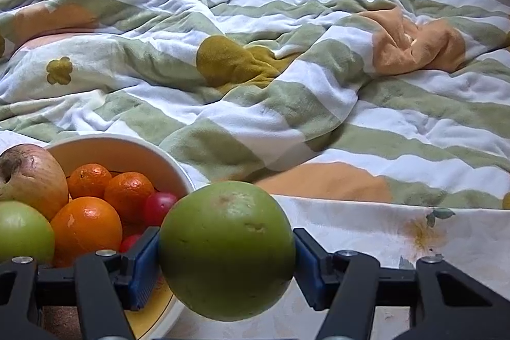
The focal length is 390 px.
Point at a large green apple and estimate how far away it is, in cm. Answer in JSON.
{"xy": [225, 240], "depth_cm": 11.1}
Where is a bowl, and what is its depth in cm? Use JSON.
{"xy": [116, 151], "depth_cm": 29.8}
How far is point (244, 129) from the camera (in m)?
0.497
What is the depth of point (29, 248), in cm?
18.3
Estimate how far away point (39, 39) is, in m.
0.821
